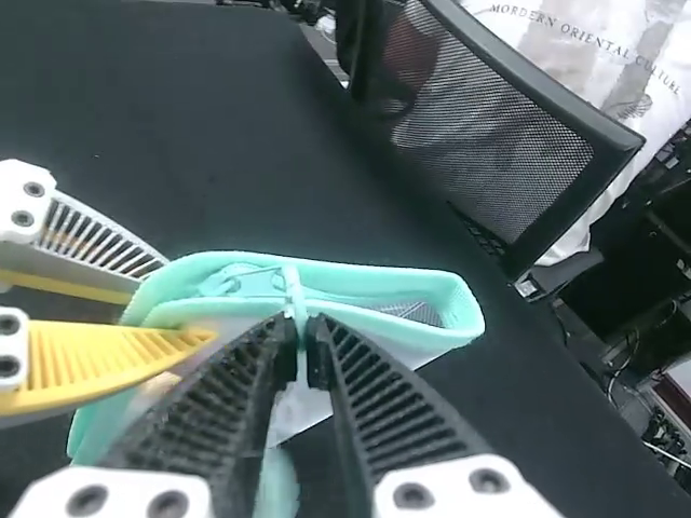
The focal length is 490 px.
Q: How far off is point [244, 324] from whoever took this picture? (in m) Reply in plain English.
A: Point [244, 324] has a depth from the camera of 0.163 m.
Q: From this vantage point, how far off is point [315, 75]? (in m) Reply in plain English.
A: Point [315, 75] is at a depth of 0.649 m.
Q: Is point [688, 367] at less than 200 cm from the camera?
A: yes
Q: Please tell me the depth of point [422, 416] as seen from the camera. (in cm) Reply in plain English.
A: Point [422, 416] sits 9.4 cm from the camera.
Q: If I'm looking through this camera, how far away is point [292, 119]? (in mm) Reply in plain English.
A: The range from the camera to point [292, 119] is 571 mm.
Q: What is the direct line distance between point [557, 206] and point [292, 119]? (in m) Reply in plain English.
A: The segment joining point [557, 206] and point [292, 119] has a length of 0.308 m.
